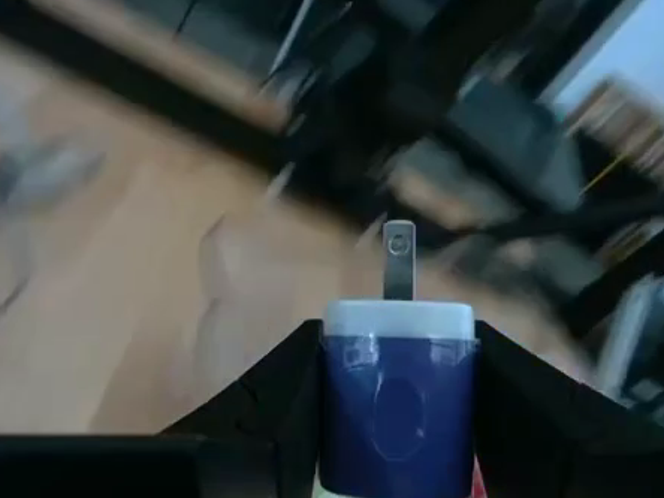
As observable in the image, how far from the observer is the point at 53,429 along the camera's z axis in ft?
0.77

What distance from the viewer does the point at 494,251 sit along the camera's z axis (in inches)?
23.95

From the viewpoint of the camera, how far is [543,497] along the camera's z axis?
0.07m

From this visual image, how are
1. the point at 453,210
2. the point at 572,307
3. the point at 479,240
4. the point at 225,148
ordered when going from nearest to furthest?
the point at 225,148 < the point at 479,240 < the point at 572,307 < the point at 453,210

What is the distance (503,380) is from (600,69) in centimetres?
345.5

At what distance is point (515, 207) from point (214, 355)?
62.6 cm

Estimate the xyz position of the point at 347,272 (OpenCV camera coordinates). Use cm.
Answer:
(1.5, 2.2, 44.8)

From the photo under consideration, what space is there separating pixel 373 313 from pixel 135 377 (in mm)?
226

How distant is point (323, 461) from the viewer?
0.295ft

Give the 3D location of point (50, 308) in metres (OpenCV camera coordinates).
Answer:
(-0.159, 0.034, 0.275)

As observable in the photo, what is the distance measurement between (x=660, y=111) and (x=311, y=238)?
10.570 feet

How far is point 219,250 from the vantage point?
14.94 inches

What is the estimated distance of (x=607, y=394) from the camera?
0.53 metres

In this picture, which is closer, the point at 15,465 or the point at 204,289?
the point at 15,465

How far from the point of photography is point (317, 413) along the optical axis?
87mm

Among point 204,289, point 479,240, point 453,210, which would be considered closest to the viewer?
point 204,289

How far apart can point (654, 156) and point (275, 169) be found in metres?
3.40

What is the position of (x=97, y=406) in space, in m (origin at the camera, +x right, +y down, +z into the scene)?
(-0.122, 0.082, 0.252)

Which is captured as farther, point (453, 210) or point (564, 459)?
point (453, 210)

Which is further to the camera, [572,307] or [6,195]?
[572,307]

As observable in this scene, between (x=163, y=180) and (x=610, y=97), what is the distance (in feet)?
10.83

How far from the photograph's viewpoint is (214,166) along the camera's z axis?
451 mm

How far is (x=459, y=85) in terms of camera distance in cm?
40.7
